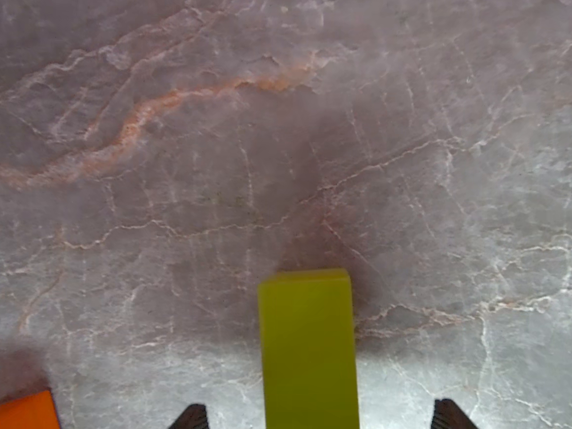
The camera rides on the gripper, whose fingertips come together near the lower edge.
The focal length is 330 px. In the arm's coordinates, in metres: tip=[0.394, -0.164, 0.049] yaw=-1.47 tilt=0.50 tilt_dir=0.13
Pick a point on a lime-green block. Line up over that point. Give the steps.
Lime-green block: pixel (309, 377)
Where the gripper would land: (321, 397)
Gap right in the image ≈ -0.003 m
Gap up in the image ≈ 0.006 m
Image right, in the arm's axes = (cos(yaw), sin(yaw)) = (cos(-1.47), sin(-1.47)) = (0.101, -0.995)
Image up, in the arm's axes = (-sin(yaw), cos(yaw)) = (0.995, 0.101)
Move = gap right * image right + gap up * image up = -0.003 * (0.101, -0.995) + 0.006 * (0.995, 0.101) = (0.006, 0.004) m
Goal = tip + move = (0.394, -0.164) + (0.006, 0.004) = (0.400, -0.160) m
Distance to move = sqrt(0.006^2 + 0.004^2) = 0.007 m
Lined up already (within 0.02 m)? 0.007 < 0.02, so yes
